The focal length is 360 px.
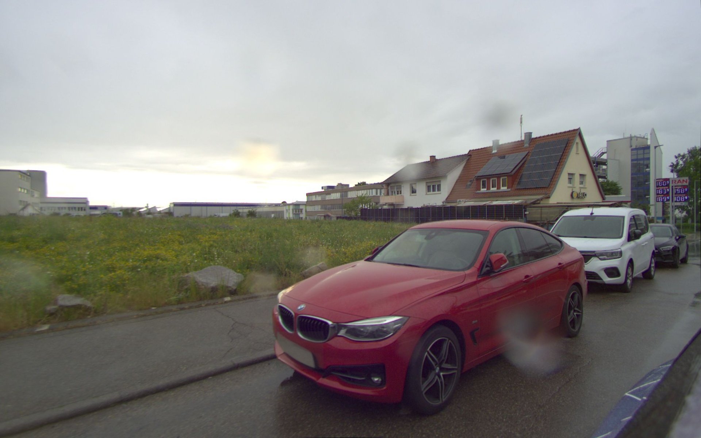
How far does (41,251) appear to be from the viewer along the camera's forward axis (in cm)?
1012

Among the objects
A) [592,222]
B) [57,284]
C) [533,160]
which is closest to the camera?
[57,284]

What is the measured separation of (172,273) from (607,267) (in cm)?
836

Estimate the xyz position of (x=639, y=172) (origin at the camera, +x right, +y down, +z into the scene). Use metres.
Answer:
(63.73, -8.94, 78.53)

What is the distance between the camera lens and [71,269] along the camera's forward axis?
7.44 meters

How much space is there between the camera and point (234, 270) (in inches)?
307

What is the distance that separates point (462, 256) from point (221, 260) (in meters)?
5.30

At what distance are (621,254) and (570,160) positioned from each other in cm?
2811

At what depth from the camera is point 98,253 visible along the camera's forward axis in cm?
998

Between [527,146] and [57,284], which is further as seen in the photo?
[527,146]

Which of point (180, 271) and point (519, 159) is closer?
point (180, 271)

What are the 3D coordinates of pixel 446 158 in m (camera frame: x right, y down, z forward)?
(12.58, -6.79, 45.42)

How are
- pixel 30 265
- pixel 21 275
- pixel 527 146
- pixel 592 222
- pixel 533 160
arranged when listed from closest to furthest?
pixel 21 275 < pixel 30 265 < pixel 592 222 < pixel 533 160 < pixel 527 146

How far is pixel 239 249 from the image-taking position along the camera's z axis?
32.2 feet

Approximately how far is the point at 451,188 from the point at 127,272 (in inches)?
1474

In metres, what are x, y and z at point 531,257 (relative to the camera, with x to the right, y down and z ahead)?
(2.10, 0.46, 4.11)

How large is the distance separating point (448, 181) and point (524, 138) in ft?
27.9

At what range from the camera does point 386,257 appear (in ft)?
15.4

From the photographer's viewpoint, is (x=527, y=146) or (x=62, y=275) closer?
(x=62, y=275)

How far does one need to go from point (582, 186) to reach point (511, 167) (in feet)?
19.7

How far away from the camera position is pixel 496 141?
3895cm

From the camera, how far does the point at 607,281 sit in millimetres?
7283

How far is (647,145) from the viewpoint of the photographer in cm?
7728
